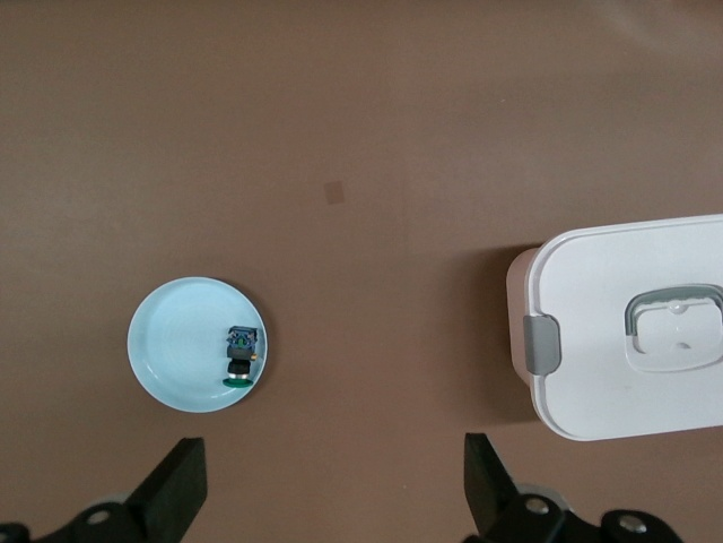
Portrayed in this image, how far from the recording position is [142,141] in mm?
578

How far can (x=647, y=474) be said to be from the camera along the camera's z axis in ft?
2.148

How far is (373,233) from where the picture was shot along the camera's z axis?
0.604m

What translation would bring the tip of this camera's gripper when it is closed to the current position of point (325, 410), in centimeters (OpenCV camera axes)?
(-4.5, 12.7, 45.7)

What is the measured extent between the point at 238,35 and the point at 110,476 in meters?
0.631

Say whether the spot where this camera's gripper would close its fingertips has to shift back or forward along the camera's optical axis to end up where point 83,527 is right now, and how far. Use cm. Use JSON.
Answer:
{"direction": "back", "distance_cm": 6.5}

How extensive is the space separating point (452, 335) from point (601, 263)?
224 millimetres

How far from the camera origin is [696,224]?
47.3 cm

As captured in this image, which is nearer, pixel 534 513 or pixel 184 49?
pixel 534 513

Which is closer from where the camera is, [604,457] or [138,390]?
[138,390]

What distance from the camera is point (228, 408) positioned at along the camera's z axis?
24.15 inches

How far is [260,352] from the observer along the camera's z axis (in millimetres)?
594

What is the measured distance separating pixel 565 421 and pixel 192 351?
0.479 metres

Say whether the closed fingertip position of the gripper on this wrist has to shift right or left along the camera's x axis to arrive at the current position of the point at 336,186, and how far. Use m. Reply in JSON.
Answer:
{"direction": "left", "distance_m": 0.029}

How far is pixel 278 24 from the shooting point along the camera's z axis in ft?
1.886

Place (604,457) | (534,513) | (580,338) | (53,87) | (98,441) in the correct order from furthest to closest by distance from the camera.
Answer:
(604,457)
(98,441)
(53,87)
(580,338)
(534,513)

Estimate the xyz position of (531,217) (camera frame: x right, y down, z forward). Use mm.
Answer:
(234, -82, 614)

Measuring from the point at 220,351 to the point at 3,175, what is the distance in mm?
364

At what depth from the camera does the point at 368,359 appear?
2.028 ft

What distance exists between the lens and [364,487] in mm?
633

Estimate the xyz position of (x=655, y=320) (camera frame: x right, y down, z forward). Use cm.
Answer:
(32.1, 4.9, 47.9)

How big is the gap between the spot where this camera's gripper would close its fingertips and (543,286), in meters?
0.368

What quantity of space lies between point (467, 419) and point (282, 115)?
1.628ft

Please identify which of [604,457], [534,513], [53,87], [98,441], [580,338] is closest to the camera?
[534,513]

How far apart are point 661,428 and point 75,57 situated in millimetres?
850

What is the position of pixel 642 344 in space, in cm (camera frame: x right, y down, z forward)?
(30.8, 7.6, 48.3)

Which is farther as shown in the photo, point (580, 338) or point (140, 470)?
point (140, 470)
